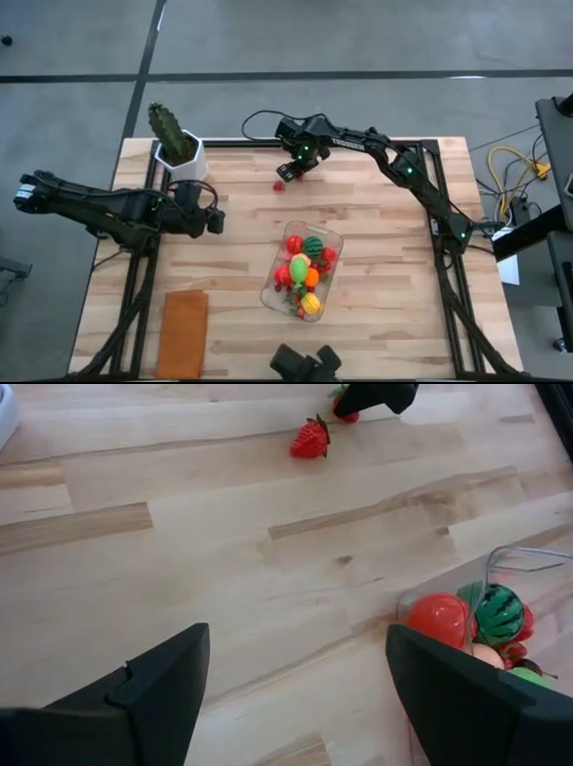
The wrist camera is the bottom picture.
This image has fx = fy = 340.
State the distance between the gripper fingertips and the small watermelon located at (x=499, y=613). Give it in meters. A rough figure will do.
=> around 0.29 metres
